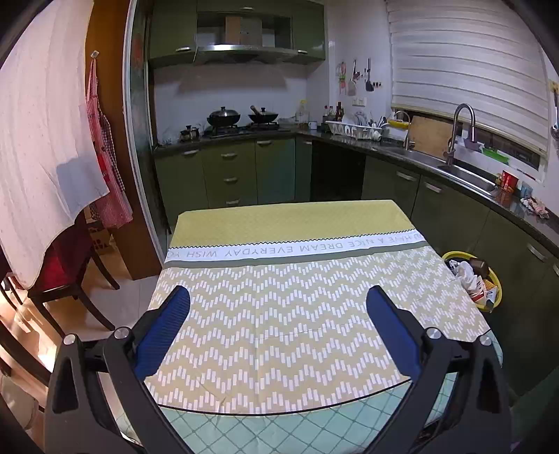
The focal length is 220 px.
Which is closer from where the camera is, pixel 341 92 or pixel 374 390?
pixel 374 390

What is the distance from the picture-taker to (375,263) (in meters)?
0.408

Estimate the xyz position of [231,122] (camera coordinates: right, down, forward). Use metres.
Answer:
(-0.439, -1.004, 1.819)

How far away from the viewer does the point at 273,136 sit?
181.6 cm

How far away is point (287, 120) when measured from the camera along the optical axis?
2.329 m

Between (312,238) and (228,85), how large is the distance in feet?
6.999

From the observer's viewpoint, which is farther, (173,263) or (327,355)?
(173,263)

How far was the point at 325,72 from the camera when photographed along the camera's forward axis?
1855 millimetres

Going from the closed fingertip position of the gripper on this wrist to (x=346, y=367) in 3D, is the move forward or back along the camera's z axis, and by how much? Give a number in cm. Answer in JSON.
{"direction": "forward", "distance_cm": 10.0}

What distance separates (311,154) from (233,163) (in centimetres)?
67.7

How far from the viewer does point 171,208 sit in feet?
5.749

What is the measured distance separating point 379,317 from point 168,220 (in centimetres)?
199.6

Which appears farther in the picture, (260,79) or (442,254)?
(260,79)

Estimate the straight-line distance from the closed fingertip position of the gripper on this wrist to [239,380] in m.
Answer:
0.187

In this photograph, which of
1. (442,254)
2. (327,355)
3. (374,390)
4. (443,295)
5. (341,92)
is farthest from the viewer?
(341,92)

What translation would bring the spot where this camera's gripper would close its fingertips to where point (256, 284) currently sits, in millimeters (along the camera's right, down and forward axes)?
(-37, 64, 244)

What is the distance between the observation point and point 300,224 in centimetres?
53.4

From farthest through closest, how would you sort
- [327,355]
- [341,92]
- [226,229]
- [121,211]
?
[341,92] > [121,211] > [226,229] > [327,355]

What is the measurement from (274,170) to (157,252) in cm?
126.2

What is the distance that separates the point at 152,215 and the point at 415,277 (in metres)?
1.470

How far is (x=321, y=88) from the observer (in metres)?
1.982

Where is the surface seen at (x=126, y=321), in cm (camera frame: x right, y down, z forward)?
(-95.6, 59.0, 102.2)

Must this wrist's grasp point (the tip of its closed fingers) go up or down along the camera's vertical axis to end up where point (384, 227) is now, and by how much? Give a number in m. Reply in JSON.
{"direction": "up", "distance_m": 0.039}

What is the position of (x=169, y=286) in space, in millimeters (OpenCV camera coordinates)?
(-205, 110, 361)

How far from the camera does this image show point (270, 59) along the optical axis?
1718 mm

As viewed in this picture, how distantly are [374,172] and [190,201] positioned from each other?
1.493 meters

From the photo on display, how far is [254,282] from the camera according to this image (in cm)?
37.8
